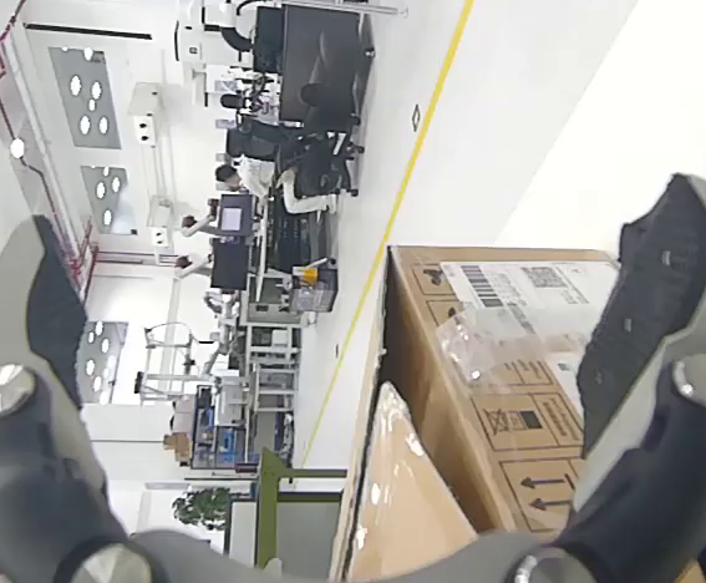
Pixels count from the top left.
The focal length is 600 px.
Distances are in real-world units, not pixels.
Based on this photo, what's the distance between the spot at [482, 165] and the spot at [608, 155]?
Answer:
201 centimeters
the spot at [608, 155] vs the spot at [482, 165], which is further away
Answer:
It's the spot at [482, 165].
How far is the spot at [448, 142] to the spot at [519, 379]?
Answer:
approx 259 centimeters
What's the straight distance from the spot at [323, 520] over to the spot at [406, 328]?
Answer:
205 centimeters or so.
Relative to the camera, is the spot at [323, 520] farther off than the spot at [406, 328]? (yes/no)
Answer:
yes
